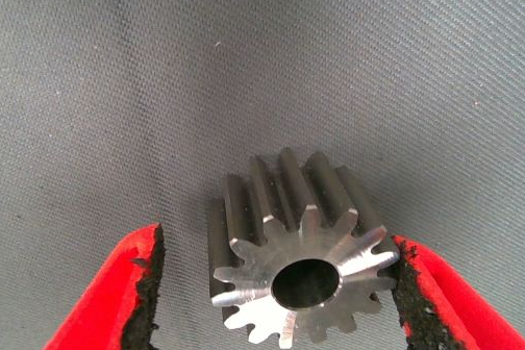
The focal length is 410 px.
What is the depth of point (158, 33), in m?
0.085
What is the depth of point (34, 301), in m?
0.117
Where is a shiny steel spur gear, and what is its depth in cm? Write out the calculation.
Pixel: (300, 248)
Endpoints: (211, 297), (370, 205)
Size in pixels = sqrt((370 - 211)**2 + (297 - 205)**2) = 184 px
Physical size ~ 3.8 cm
Depth = focal length * physical size / size in pixels = 410 * 3.8 / 184 = 8.5 cm
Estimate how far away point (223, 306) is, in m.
0.085
